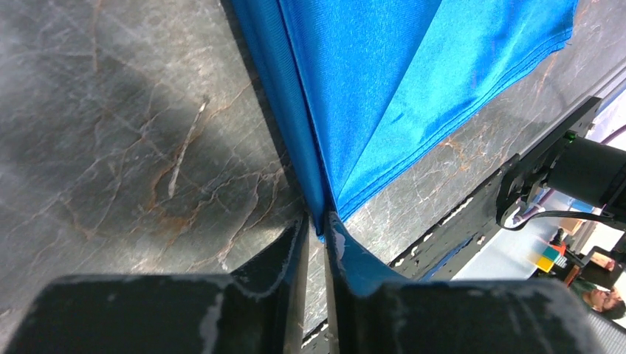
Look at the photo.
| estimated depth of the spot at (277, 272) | 8.0 centimetres |
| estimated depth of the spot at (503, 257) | 48.7 centimetres |
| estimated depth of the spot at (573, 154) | 32.8 centimetres |
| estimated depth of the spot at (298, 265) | 8.9 centimetres |
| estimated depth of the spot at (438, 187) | 23.0 centimetres |
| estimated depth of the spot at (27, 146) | 7.6 centimetres |
